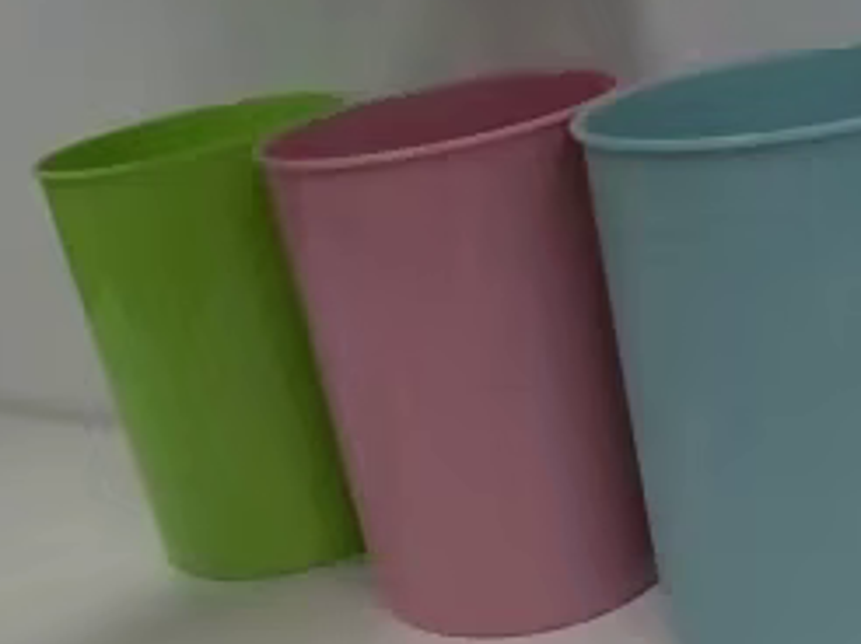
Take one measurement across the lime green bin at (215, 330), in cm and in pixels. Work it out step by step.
Physical span ≈ 23.6 cm
Edge pixels: (186, 113), (264, 579)
Span in pixels = √((264 − 186)² + (579 − 113)²) = 472 px
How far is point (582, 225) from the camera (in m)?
0.49
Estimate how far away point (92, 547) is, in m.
0.75
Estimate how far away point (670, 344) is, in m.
0.45
